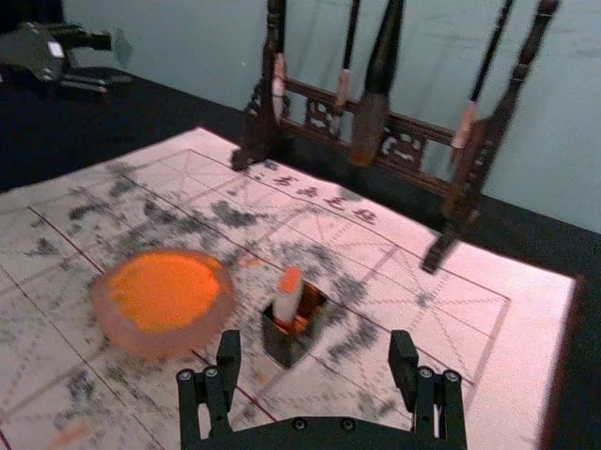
Question: I want the one farther from the camera, the point at x=68, y=259 or the small dark square open-topped holder at x=281, y=344.
1: the small dark square open-topped holder at x=281, y=344
2: the point at x=68, y=259
Answer: 2

Question: between the point at x=27, y=185 and the point at x=343, y=436 which is further from camera
1: the point at x=343, y=436
2: the point at x=27, y=185
Answer: 2

Question: depth from camera for the point at x=75, y=117
1: 538 mm
2: 857 mm
3: 338 mm
4: 1364 mm
Answer: 1

Question: If I'm looking through this camera, how far away is the point at x=568, y=143?
1: 678 mm
2: 2259 mm
3: 372 mm
4: 1238 mm
Answer: 3

Question: Of the point at x=412, y=261 and the point at x=131, y=406, which is a longer way from the camera?
1: the point at x=131, y=406
2: the point at x=412, y=261
Answer: 2

